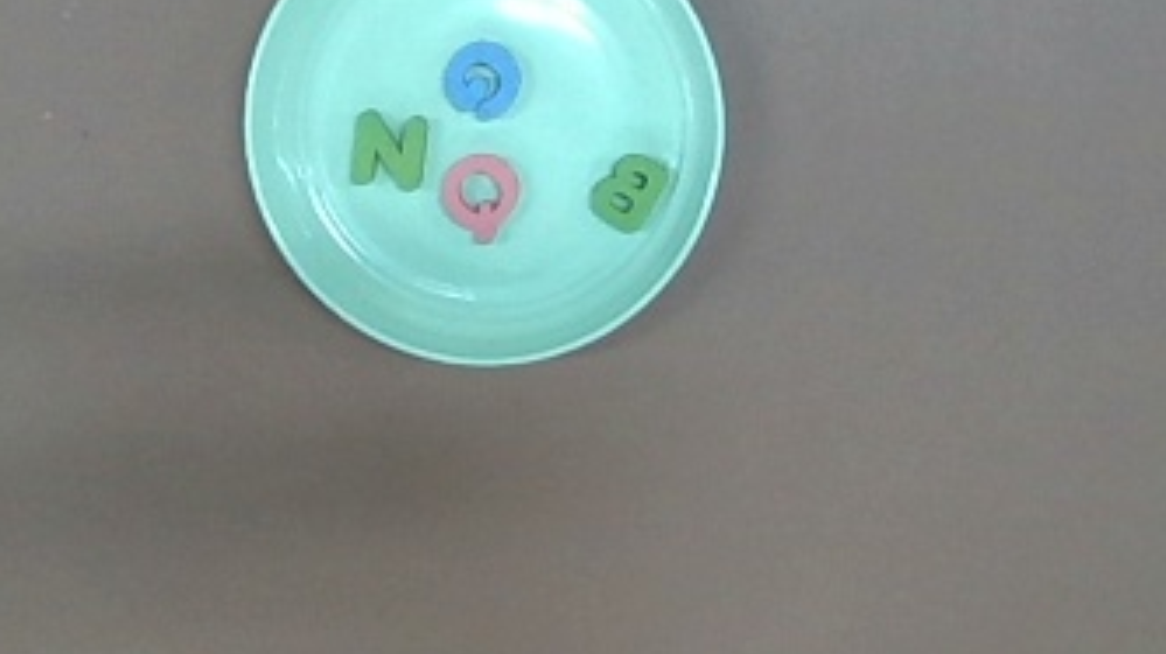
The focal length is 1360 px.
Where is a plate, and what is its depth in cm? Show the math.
Pixel: (484, 89)
Edges: (246, 127), (723, 127)
Size in pixels = 723 - 246 = 477 px
Actual size ~ 19.8 cm
Depth = focal length * actual size / size in pixels = 1360 * 19.8 / 477 = 56.5 cm
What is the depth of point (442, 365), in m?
0.604
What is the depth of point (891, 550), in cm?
61.4
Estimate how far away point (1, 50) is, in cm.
58.3
